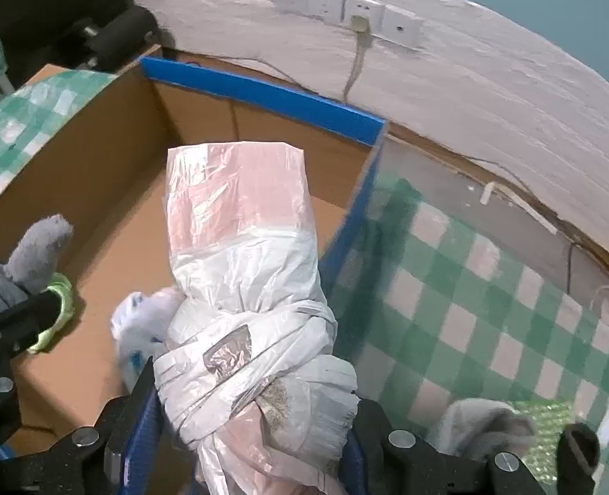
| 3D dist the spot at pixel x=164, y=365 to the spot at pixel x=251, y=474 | 38 millimetres |
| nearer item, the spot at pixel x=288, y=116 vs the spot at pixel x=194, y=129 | The spot at pixel x=288, y=116 |
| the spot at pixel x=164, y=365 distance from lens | 91 millimetres |
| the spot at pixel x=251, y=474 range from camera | 76 millimetres |
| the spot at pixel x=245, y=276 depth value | 98 millimetres |
